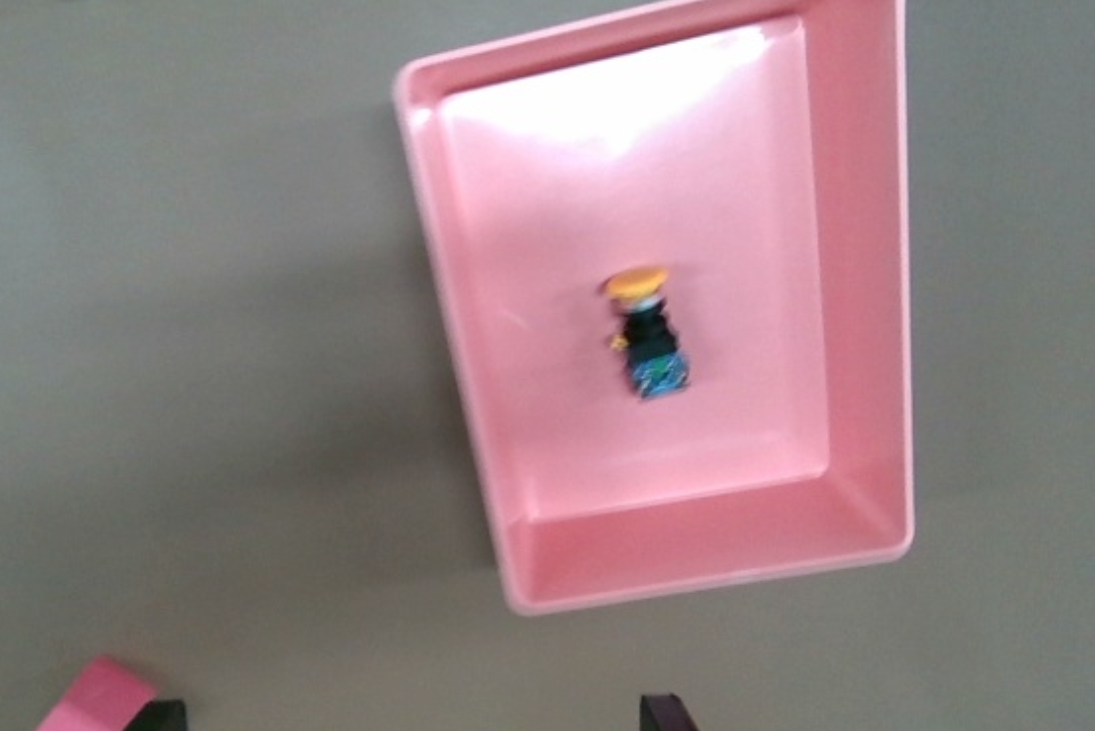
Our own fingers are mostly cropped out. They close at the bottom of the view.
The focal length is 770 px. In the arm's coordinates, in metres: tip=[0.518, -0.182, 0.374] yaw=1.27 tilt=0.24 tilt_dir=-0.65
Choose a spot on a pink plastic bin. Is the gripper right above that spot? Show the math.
Pink plastic bin: pixel (713, 137)
Going straight down, the gripper lands at: (490, 329)
Error right in the picture ~ 0.137 m
Error up in the picture ~ 0.120 m
Picture right, in the arm's axes = (cos(yaw), sin(yaw)) = (cos(1.27), sin(1.27)) = (0.296, 0.955)
Picture up, in the arm's axes = (-sin(yaw), cos(yaw)) = (-0.955, 0.296)
Move = error right * picture right + error up * picture up = 0.137 * (0.296, 0.955) + 0.120 * (-0.955, 0.296) = (-0.074, 0.166) m
Goal = tip + move = (0.518, -0.182) + (-0.074, 0.166) = (0.444, -0.016) m
Length of the move = sqrt((-0.074)**2 + 0.166**2) = 0.182 m
Lined up (within 0.02 m)? 0.182 >= 0.02, so no
